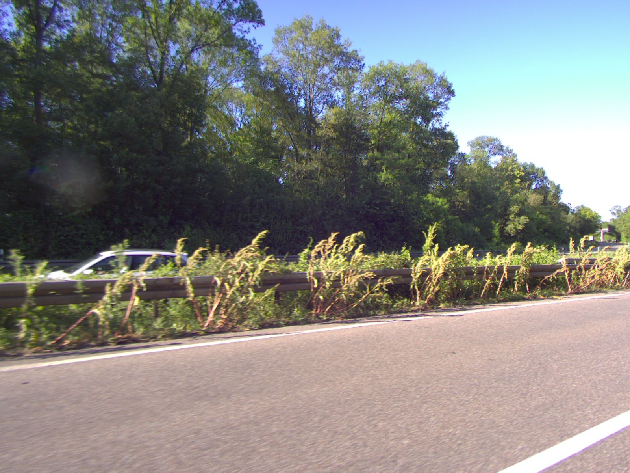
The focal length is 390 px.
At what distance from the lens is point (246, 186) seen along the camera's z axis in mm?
30538

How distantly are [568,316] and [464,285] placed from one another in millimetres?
2795

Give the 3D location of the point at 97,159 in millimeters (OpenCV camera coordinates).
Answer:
(-12699, -4311, 23290)

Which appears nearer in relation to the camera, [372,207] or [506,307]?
[506,307]

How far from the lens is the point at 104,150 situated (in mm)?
23467

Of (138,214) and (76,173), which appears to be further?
(138,214)

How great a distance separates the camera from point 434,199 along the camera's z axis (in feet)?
142

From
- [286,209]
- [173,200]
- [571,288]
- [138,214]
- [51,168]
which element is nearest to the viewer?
[571,288]

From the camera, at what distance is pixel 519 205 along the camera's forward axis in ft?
194

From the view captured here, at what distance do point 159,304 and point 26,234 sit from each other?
769 inches

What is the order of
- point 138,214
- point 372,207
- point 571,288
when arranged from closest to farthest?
point 571,288, point 138,214, point 372,207

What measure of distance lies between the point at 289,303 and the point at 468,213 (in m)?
71.9

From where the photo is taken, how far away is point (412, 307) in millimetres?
7020

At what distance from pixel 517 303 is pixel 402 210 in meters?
31.0

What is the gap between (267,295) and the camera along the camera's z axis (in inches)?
274

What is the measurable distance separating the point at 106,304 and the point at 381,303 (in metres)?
4.45

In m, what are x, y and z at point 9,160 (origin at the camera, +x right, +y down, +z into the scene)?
(-16.35, -3.89, 21.51)

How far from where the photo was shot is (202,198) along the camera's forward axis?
26936mm

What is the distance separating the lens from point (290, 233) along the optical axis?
31.3 meters

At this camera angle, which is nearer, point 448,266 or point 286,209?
point 448,266

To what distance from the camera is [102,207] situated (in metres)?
26.0

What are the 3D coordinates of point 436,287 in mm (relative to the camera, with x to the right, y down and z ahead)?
(2679, 1094, 8460)

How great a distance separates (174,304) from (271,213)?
24350 millimetres
